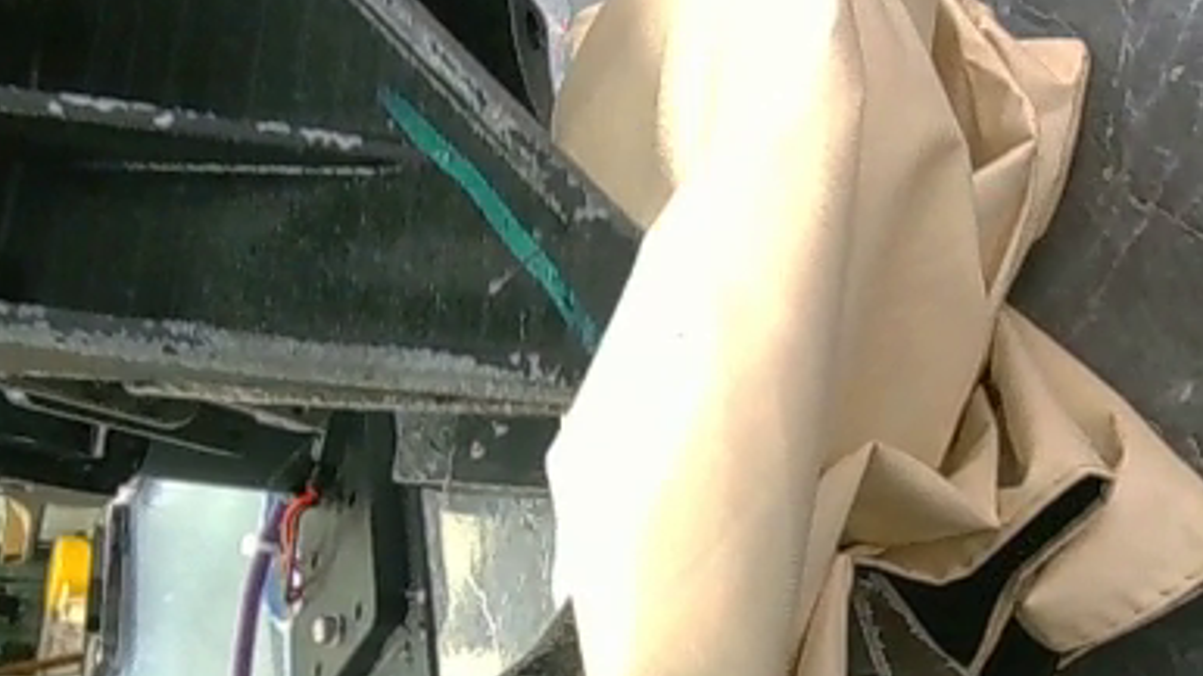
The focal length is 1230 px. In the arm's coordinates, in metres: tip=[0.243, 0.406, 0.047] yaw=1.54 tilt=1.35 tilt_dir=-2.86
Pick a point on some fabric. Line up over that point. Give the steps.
Fabric: pixel (765, 328)
Where the gripper would land: (957, 607)
Error right in the picture ≈ 0.045 m (measured parallel to the ground, though from here the point appears left of the landing spot)
Error up in the picture ≈ 0.010 m
Picture right, in the arm's axes = (cos(yaw), sin(yaw)) = (cos(1.54), sin(1.54)) = (0.031, 1.000)
Picture up, in the arm's axes = (-sin(yaw), cos(yaw)) = (-1.000, 0.031)
Move = error right × picture right + error up × picture up = 0.045 × (0.031, 1.000) + 0.010 × (-1.000, 0.031) = (-0.009, 0.045) m
Target = tip + move = (0.243, 0.406) + (-0.009, 0.045) = (0.234, 0.451) m
Distance to move = √((-0.009)² + 0.045²) = 0.046 m
Lined up before the move (within 0.02 m)? 0.046 ≥ 0.02, so no
